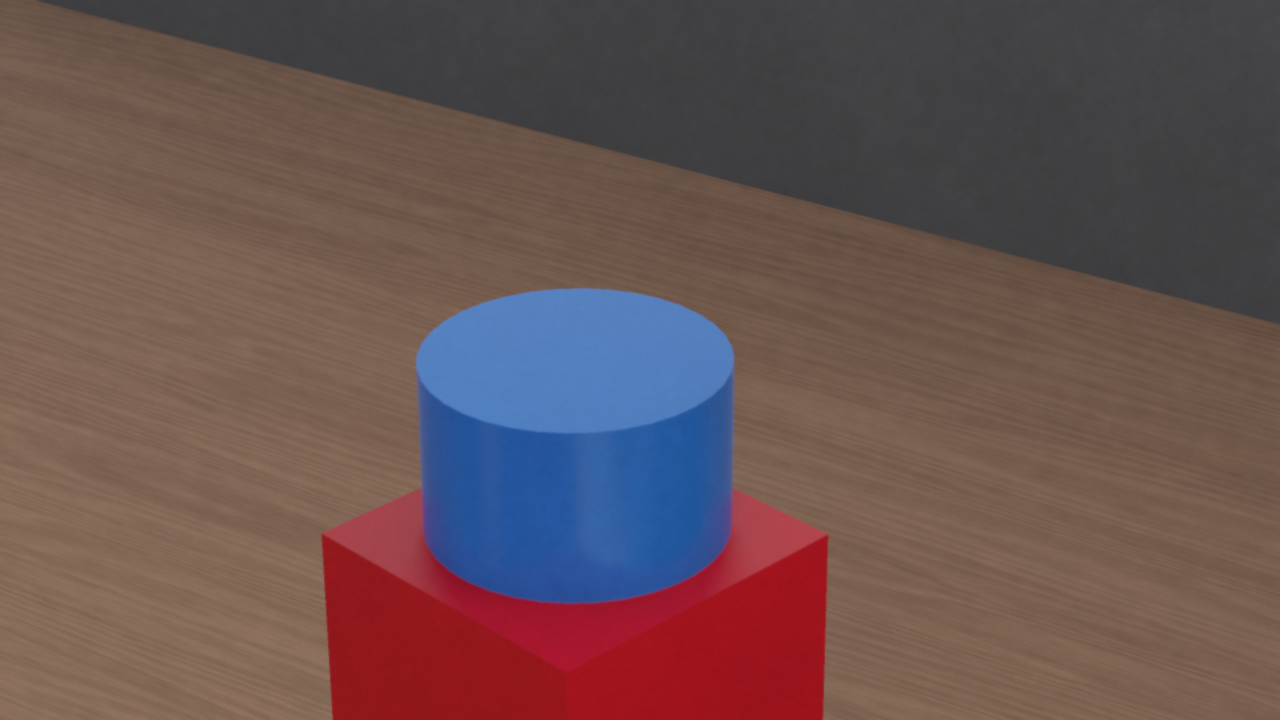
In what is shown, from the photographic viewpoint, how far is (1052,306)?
90.6 centimetres

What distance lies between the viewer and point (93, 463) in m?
0.822

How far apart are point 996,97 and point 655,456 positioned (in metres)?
0.563

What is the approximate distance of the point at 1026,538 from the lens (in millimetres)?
784

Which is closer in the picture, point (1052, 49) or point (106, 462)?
point (106, 462)

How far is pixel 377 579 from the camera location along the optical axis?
0.390 m

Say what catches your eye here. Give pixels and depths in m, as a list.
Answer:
- cylinder (576, 444): 0.370 m

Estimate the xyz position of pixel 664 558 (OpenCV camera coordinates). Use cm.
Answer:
(0.3, 2.5, 38.1)

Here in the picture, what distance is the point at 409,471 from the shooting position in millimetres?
817

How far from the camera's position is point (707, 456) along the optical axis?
1.249 ft

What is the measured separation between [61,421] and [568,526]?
49.2cm

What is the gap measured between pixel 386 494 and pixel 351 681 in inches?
15.91

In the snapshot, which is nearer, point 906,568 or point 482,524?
point 482,524

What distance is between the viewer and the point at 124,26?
1.119 metres

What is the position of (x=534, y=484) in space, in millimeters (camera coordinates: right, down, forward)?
(-13, 15, 373)

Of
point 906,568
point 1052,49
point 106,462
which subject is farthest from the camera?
point 1052,49

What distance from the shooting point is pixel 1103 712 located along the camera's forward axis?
712mm

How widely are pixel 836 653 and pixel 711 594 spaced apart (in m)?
0.358
